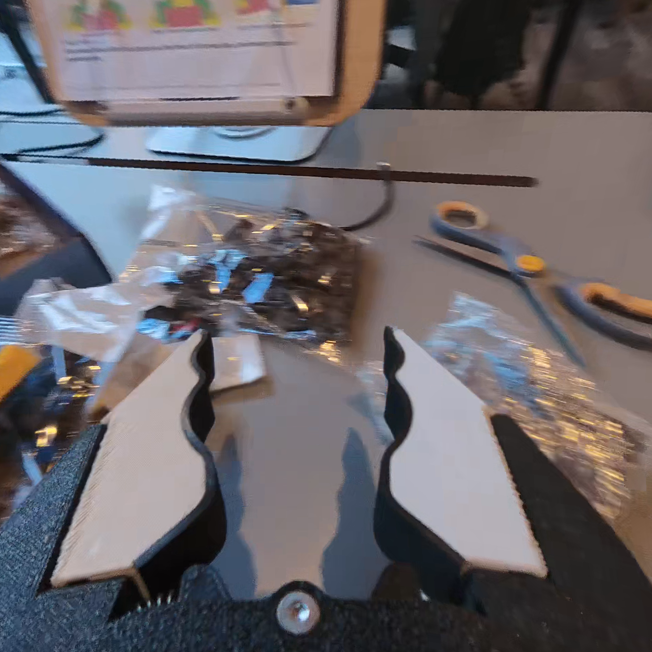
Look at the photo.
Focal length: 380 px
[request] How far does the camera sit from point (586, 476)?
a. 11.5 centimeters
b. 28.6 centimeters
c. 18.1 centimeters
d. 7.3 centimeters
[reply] c.
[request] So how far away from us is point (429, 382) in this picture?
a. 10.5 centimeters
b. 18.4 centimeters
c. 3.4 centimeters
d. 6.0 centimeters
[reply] a.
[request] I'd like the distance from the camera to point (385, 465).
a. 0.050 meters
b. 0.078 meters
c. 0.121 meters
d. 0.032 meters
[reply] b.
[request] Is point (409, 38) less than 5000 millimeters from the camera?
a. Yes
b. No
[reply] a.
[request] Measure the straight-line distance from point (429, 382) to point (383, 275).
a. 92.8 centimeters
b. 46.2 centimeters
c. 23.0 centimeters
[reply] c.
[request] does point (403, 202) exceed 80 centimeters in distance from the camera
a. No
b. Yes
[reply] a.
